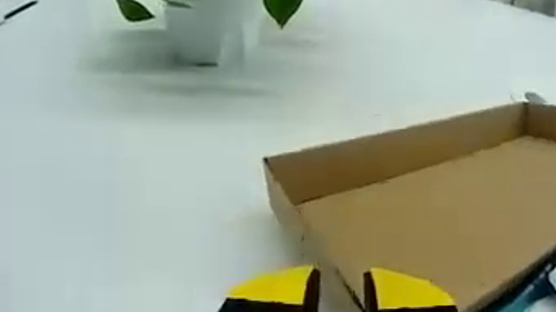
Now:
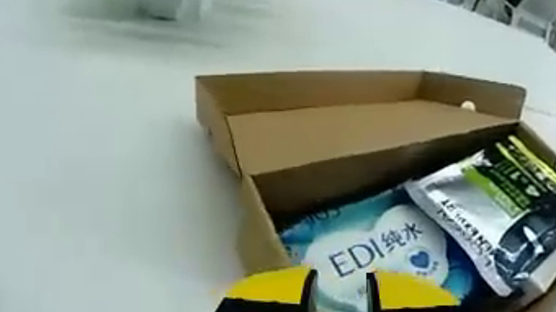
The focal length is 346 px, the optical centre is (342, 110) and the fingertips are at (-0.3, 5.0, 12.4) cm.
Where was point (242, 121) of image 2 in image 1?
[325, 209]
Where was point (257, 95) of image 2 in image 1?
[338, 170]
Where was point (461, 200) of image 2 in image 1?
out of view
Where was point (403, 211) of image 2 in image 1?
[546, 305]
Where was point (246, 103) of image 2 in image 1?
[326, 184]
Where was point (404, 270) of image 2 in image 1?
out of view
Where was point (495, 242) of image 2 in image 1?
out of view
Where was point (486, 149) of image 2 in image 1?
out of view
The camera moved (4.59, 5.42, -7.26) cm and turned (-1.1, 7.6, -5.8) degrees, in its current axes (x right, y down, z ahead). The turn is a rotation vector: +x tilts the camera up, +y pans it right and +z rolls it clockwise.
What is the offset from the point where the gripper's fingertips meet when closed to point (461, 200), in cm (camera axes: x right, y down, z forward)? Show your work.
Same point in image 1: out of view, so can't triangulate
Estimated depth ~ 25.4 cm
Right of the camera ~ 9.4 cm
Down from the camera ~ 7.1 cm
From the fingertips = (right, down, depth) - fingertips = (9.4, 7.1, 25.4) - (-0.3, 5.0, 12.4) = (9.7, 2.1, 13.0) cm
Between the fingers? no
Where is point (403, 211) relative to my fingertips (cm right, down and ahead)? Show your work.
Same point in image 1: (546, 305)
Lens distortion: too large to triangulate
Estimated depth ~ 25.3 cm
Right of the camera ~ 4.6 cm
Down from the camera ~ 7.7 cm
From the fingertips = (right, down, depth) - fingertips = (4.6, 7.7, 25.3) - (-0.3, 5.0, 12.4) = (4.9, 2.7, 12.9) cm
Between the fingers? no
